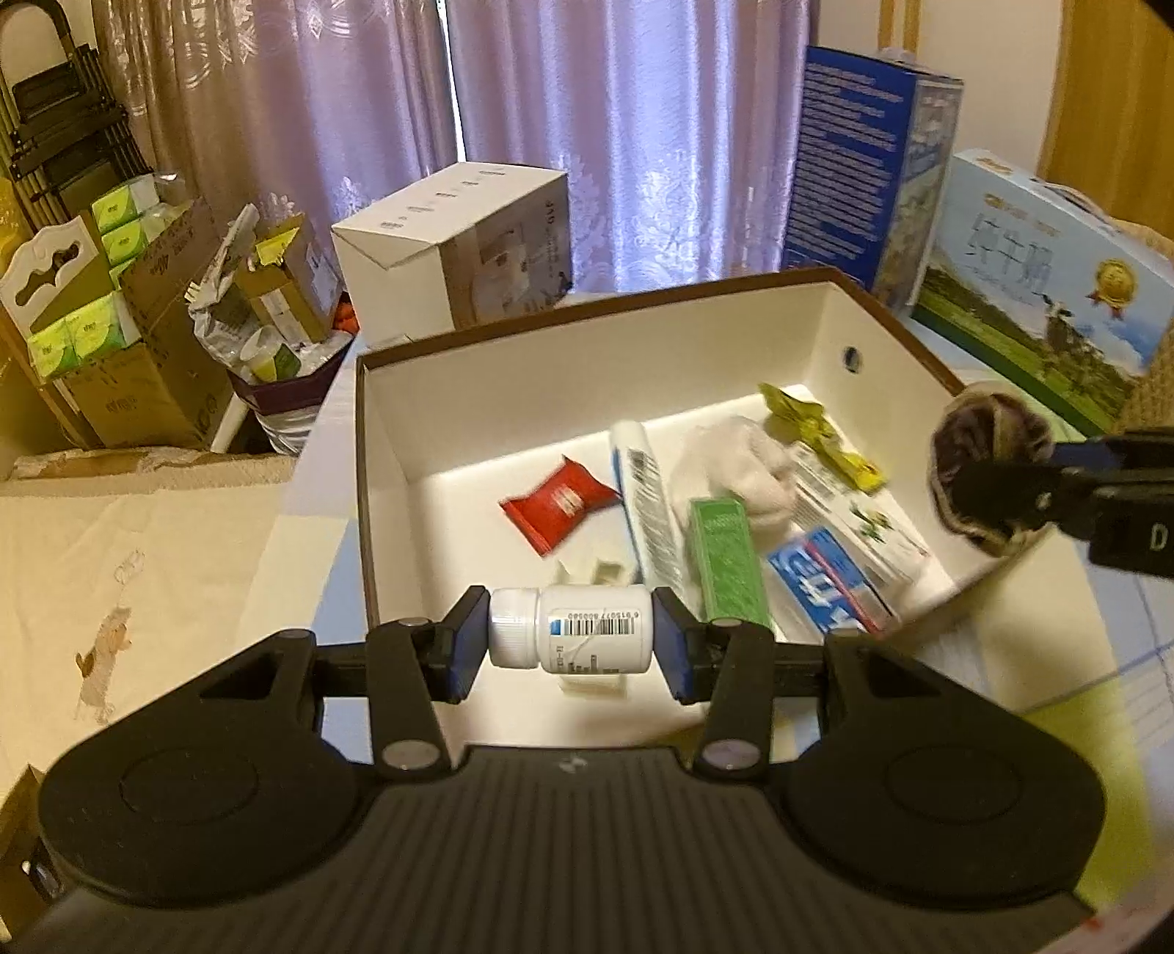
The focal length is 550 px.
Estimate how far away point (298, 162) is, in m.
1.146
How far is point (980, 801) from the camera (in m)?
0.041
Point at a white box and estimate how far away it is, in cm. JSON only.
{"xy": [470, 246], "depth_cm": 38.7}
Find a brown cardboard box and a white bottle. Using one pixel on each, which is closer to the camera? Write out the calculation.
Brown cardboard box: at (295, 293), depth: about 80.2 cm
White bottle: at (569, 630), depth: about 14.1 cm
Depths: 14.1 < 80.2
Answer: white bottle
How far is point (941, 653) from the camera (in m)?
0.274
